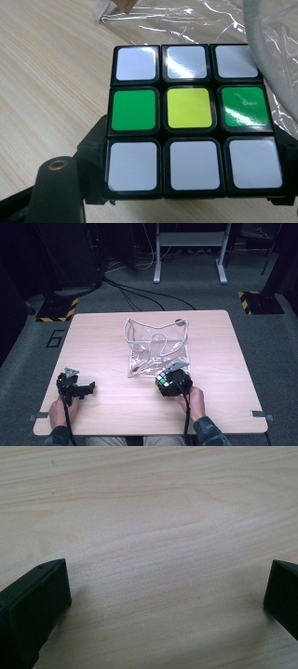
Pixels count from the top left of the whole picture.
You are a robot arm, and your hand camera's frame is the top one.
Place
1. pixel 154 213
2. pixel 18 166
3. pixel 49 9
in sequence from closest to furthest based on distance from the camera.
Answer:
pixel 154 213 < pixel 18 166 < pixel 49 9

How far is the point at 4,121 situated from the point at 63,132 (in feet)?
0.172

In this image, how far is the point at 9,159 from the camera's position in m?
0.158

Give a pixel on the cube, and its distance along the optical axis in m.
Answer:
(190,115), 0.073 m

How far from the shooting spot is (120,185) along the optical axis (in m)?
0.067

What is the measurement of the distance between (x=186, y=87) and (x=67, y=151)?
4.52 inches

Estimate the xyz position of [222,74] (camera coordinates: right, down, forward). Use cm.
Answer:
(2.9, -1.5, 7.8)

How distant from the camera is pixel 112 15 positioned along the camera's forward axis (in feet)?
0.676

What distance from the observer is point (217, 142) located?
69 mm

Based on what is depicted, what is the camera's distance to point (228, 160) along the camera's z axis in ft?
0.216

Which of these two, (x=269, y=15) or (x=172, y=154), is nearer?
(x=172, y=154)

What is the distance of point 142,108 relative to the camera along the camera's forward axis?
0.252 ft

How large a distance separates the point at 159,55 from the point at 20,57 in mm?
169

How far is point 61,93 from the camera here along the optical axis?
0.177 meters

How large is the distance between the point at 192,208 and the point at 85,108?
0.111 m

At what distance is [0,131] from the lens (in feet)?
0.553

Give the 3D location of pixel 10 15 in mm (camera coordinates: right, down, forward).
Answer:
(-144, -101, 222)

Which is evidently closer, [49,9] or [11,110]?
[11,110]
